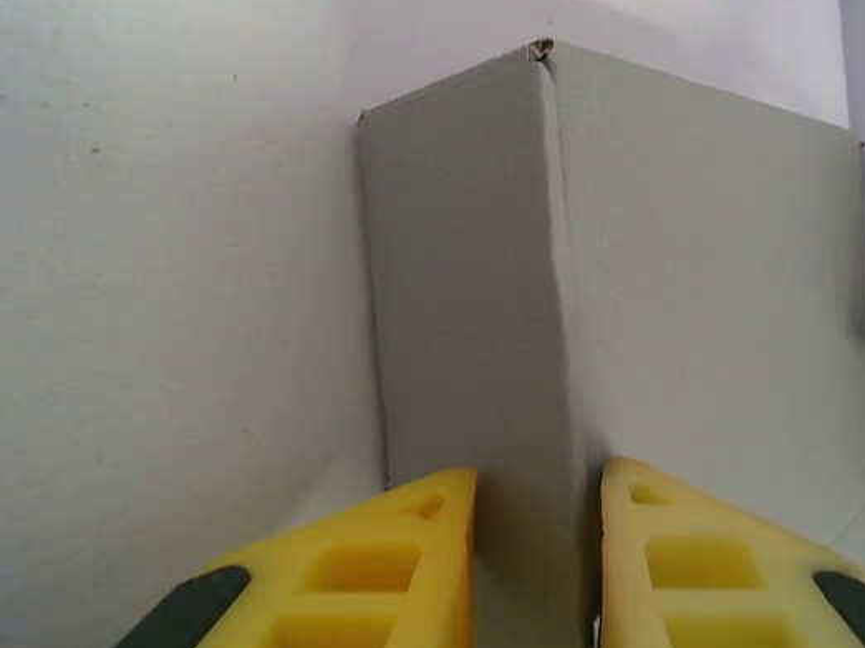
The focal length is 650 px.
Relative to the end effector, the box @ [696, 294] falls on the right.
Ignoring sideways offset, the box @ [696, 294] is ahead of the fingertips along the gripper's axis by 3.9 centimeters.
